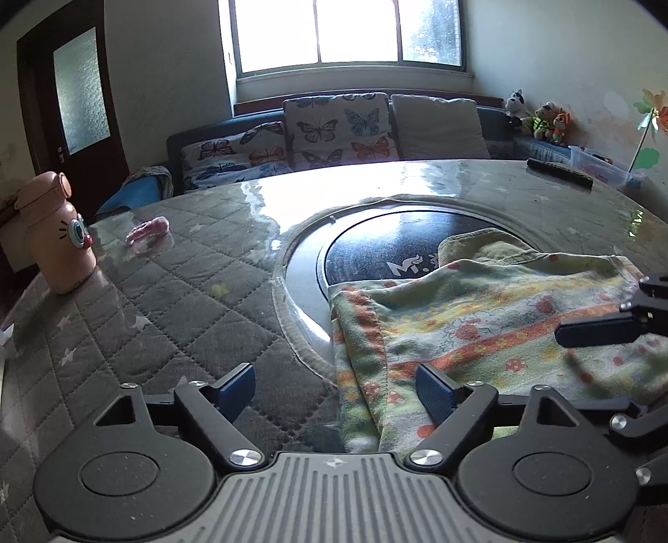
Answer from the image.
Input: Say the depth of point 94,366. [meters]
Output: 0.192 meters
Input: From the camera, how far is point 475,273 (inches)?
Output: 8.7 inches
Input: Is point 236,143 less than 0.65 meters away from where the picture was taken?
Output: nope
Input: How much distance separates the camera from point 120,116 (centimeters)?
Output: 138.0 centimeters
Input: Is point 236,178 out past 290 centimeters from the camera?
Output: nope
